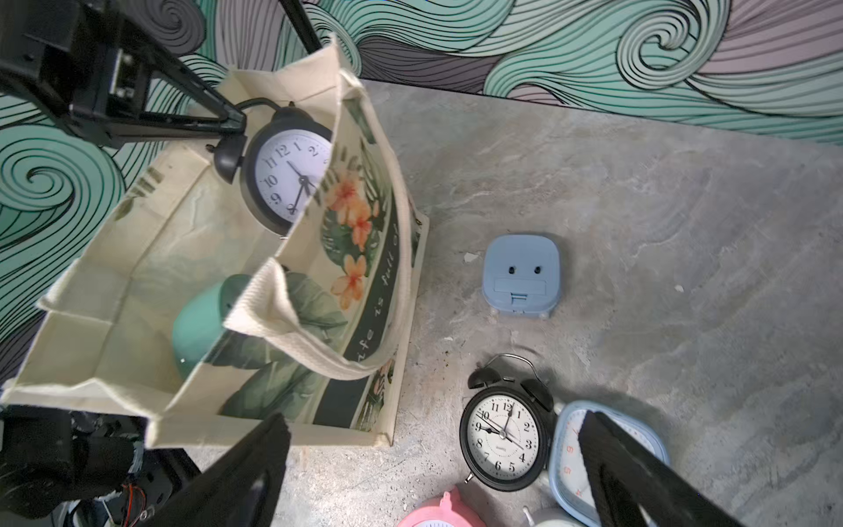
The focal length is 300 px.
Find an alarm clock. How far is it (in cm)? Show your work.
Location: (505, 438)
Edge pixels: (461, 418), (547, 425)
Size in the image = √((547 - 461)² + (425 - 418)²) = 86 px
Physical size ≈ 8.1 cm
Distance = focal length · physical size / size in the image = 300 · 8.1 / 86 = 28.3 cm
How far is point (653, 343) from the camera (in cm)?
32.7
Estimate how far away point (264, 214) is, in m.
0.247
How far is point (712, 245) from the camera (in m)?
0.360
